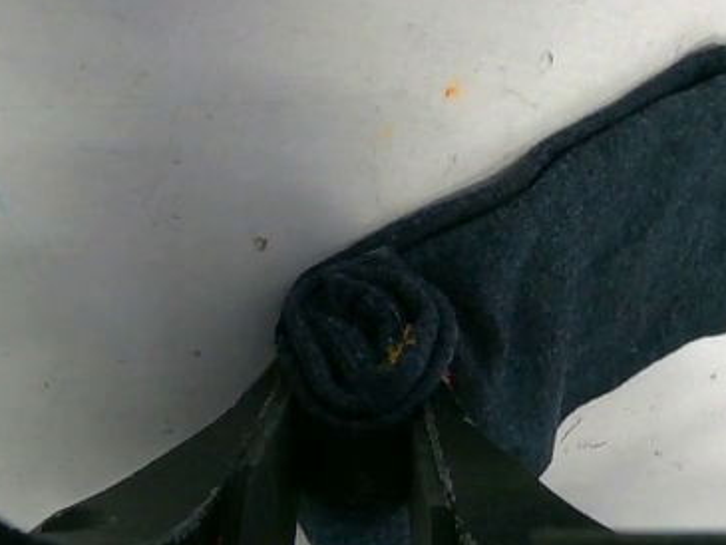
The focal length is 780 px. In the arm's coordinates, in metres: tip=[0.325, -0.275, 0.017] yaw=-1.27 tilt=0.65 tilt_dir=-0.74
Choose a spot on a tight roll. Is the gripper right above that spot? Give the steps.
Tight roll: pixel (364, 337)
Going straight down, the gripper lands at: (358, 378)
Offset right in the image ≈ -0.002 m
Offset up in the image ≈ 0.014 m
Image right, in the arm's axes = (cos(yaw), sin(yaw)) = (cos(-1.27), sin(-1.27)) = (0.296, -0.955)
Image up, in the arm's axes = (-sin(yaw), cos(yaw)) = (0.955, 0.296)
Move = offset right × image right + offset up × image up = -0.002 × (0.296, -0.955) + 0.014 × (0.955, 0.296) = (0.013, 0.006) m
New position = tip + move = (0.325, -0.275) + (0.013, 0.006) = (0.338, -0.269) m
Length of the move = √(0.013² + 0.006²) = 0.014 m
Lined up (within 0.02 m)? 0.014 < 0.02, so yes
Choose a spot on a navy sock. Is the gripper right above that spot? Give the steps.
Navy sock: pixel (629, 251)
Going straight down, the gripper lands at: (358, 378)
Offset right in the image ≈ 0.071 m
Offset up in the image ≈ 0.006 m
Image right, in the arm's axes = (cos(yaw), sin(yaw)) = (cos(-1.27), sin(-1.27)) = (0.296, -0.955)
Image up, in the arm's axes = (-sin(yaw), cos(yaw)) = (0.955, 0.296)
Move = offset right × image right + offset up × image up = 0.071 × (0.296, -0.955) + 0.006 × (0.955, 0.296) = (0.027, -0.066) m
New position = tip + move = (0.325, -0.275) + (0.027, -0.066) = (0.352, -0.341) m
Length of the move = √(0.027² + (-0.066)²) = 0.071 m
Lined up (within 0.02 m)? 0.071 ≥ 0.02, so no
